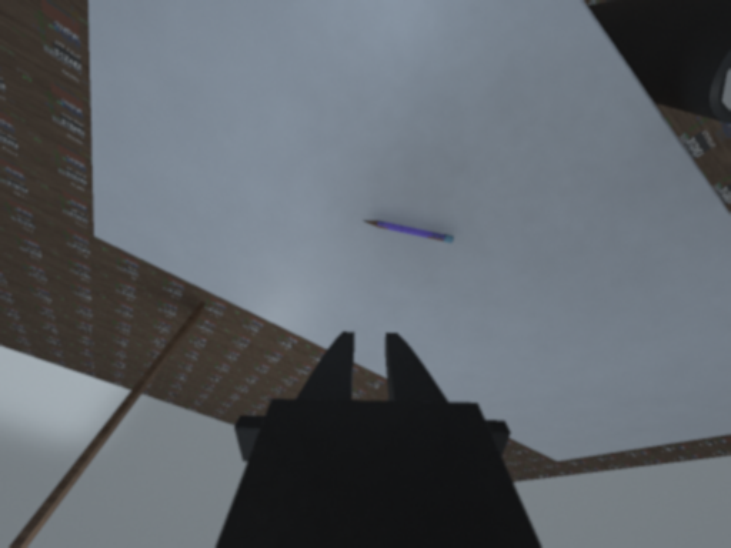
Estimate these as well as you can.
Robot, how far forward along the gripper's pointing direction is the pencil from your fingertips (inches)? Reply in plain English.
Answer:
7.5 in more.
Give me the fingertip distance to pixel (223,112). Report lengths in inches. Reply in plain English.
Answer:
The gap is 10.9 in.
Which side of the fingers is the pencil on, and how far over (inches)? Reply in plain English.
Answer:
Roughly 2.1 in to the right for the pencil.
Distance, please: fingertips to pixel (263,169). Report lengths in inches. Reply in plain English.
Answer:
Around 9.8 in, I'd say.
Should the hand be moved left or right to match up with pixel (294,257)? Reply in plain English.
Answer:
I'd say left.
Up or down, going by the wrist camera, to point the end effector at the pencil? Reply in plain English.
Answer:
Shift up, then it points at the pencil.
Would pixel (294,257) remain out ahead of the end effector after it moves 20 in forward? Return a boolean.
Answer:
False
